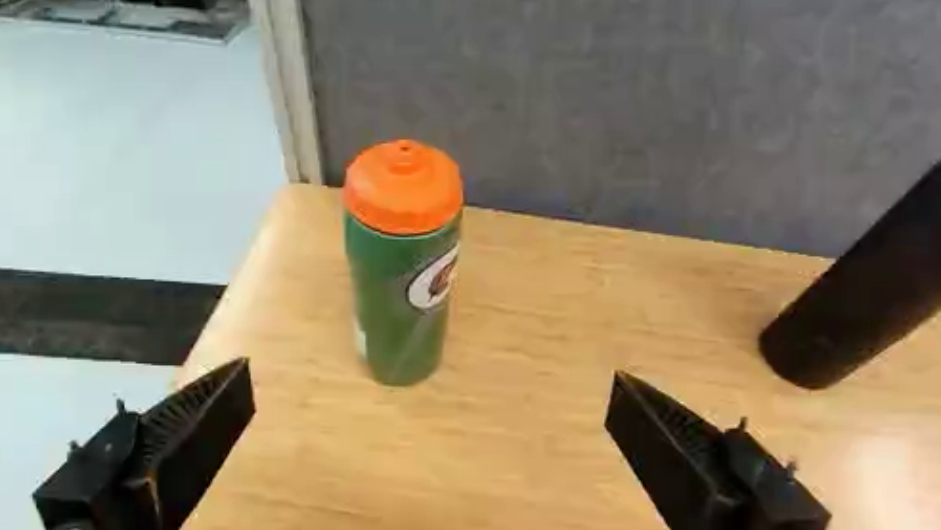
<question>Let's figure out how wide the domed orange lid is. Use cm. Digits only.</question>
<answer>6.7</answer>
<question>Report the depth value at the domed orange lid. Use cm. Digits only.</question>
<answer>25.3</answer>
